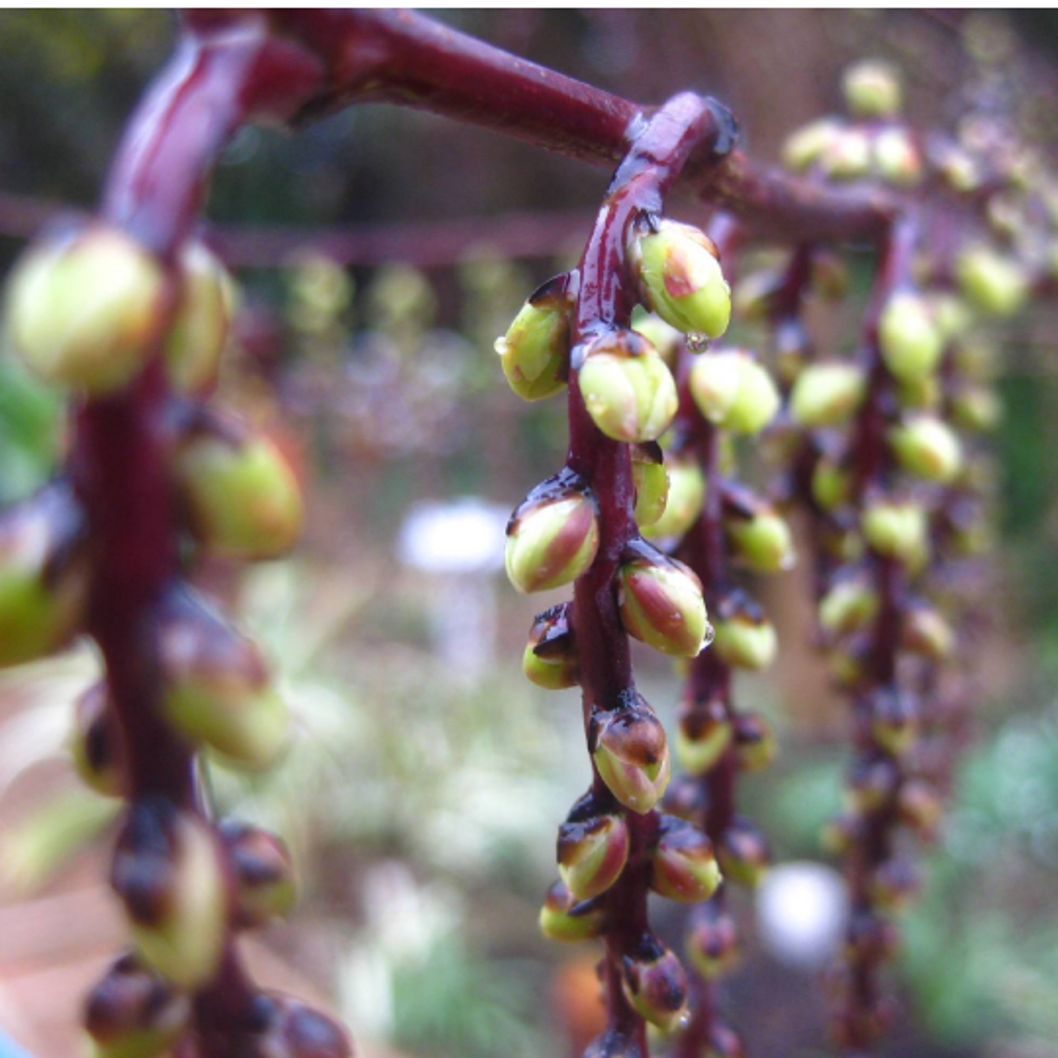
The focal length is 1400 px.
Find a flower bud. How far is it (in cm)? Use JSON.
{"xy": [171, 890], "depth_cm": 5.7}
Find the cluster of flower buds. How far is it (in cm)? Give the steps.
Position in the image: (173, 637)
Edge pixels: (102, 226), (202, 1055)
Apparent size = sqrt((202 - 102)**2 + (1055 - 226)**2) = 835 px
Actual size ~ 3.3 cm
Depth = focal length * actual size / apparent size = 1400 * 3.3 / 835 = 5.5 cm
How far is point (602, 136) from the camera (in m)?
0.083
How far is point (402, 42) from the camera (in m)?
0.070
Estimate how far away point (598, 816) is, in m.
0.079
